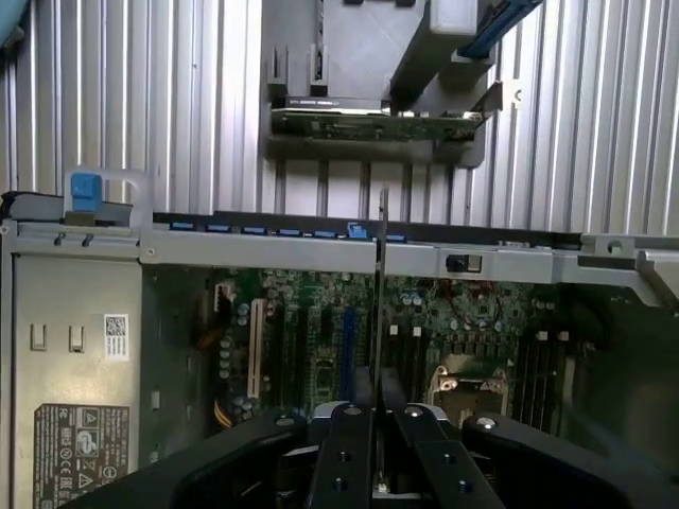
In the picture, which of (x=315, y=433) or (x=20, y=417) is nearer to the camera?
(x=315, y=433)

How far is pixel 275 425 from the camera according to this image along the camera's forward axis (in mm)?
100

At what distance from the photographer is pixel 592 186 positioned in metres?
0.402

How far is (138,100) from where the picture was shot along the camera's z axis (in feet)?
1.229

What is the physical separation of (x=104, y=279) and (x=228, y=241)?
70 mm

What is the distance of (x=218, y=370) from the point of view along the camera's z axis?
37.5 centimetres

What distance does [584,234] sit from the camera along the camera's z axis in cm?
34.2

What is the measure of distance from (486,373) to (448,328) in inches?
2.26

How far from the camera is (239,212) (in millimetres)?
373

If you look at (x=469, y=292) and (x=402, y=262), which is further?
(x=469, y=292)

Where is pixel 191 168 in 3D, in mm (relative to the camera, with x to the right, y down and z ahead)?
(-135, -84, 381)

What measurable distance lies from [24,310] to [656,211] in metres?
0.519

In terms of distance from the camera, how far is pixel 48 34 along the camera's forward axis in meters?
0.367

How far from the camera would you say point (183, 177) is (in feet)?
1.251

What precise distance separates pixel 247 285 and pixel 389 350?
14.1 cm

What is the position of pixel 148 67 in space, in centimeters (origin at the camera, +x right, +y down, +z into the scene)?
(-17.2, -17.4, 37.3)

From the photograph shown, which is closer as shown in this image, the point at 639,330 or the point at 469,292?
the point at 639,330
